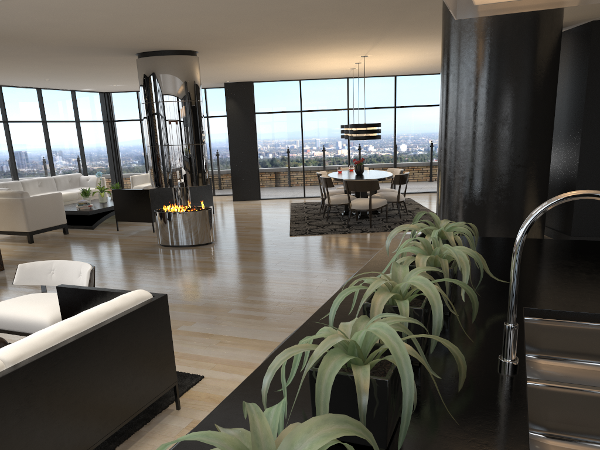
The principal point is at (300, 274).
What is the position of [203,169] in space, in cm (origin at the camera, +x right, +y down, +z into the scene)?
(-142, -153, 756)

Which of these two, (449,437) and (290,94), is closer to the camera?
(449,437)

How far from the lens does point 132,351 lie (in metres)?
2.75

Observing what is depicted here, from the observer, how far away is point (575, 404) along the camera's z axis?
1.20 metres

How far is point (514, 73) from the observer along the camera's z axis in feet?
10.8

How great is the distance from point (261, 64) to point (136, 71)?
2.27 meters

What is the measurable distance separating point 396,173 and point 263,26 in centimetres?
512

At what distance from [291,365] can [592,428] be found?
717mm

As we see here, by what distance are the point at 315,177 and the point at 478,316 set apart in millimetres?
11304

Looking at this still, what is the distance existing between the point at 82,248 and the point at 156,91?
8.75ft

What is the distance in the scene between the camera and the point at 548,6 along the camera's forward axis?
2.00m

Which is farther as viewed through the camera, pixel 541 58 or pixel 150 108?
pixel 150 108

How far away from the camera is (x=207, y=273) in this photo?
627 centimetres

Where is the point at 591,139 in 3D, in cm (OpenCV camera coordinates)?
(365, -169, 647)

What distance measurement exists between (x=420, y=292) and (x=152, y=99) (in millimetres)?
6792

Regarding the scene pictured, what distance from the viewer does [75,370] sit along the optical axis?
2383 mm

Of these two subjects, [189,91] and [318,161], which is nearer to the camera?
[189,91]

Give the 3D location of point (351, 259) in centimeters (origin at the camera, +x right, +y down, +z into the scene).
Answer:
(66, -19, 661)

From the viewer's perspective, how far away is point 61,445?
2334 millimetres

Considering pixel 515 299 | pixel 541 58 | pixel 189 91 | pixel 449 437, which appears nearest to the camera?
pixel 449 437

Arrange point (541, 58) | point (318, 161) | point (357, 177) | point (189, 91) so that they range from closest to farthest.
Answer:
1. point (541, 58)
2. point (189, 91)
3. point (357, 177)
4. point (318, 161)

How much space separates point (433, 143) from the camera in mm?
12347

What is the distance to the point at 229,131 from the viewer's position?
12193mm
